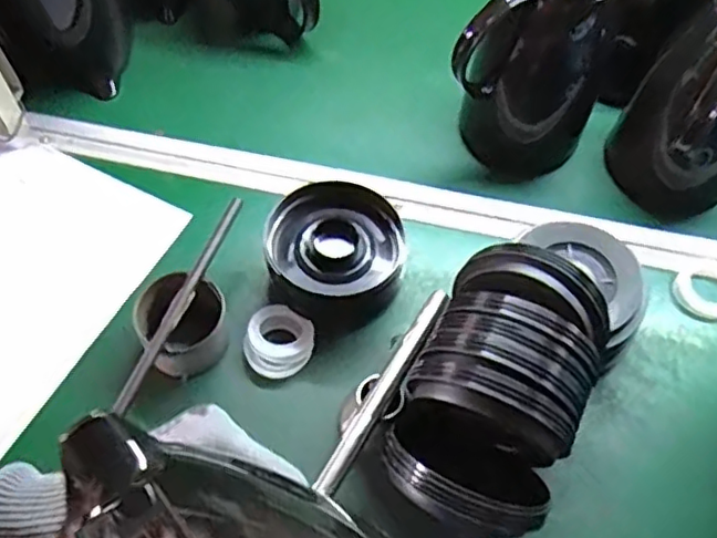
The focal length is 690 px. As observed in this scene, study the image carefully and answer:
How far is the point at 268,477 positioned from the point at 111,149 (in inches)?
21.47

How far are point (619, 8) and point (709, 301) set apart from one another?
0.917 feet

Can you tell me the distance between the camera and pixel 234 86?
791 millimetres

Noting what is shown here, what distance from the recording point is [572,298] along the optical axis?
0.526 metres

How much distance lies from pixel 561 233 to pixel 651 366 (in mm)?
141

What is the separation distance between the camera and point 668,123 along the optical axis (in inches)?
25.64

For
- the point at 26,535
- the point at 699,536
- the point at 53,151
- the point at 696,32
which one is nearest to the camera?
the point at 26,535

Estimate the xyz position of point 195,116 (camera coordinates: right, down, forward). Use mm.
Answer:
(-189, -176, 792)

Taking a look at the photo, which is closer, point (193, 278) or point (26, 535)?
point (26, 535)

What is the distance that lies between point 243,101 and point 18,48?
0.873 ft

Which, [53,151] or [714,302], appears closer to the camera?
[714,302]

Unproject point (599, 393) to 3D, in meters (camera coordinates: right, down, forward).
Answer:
(0.207, 0.107, 0.606)

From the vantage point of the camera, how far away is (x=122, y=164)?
0.726 m

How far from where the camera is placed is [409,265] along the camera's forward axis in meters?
0.656

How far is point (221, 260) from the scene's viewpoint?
2.091 ft

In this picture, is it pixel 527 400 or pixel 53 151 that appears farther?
pixel 53 151

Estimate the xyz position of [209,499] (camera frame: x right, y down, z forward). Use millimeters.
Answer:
(-60, 93, 279)

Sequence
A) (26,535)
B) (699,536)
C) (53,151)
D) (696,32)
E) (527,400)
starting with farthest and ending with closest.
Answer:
(53,151) → (696,32) → (699,536) → (527,400) → (26,535)

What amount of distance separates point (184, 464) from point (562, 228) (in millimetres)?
440

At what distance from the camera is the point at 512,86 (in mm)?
666

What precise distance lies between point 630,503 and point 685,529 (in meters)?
0.044

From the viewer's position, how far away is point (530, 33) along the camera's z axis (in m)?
0.626

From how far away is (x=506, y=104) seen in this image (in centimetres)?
68.0
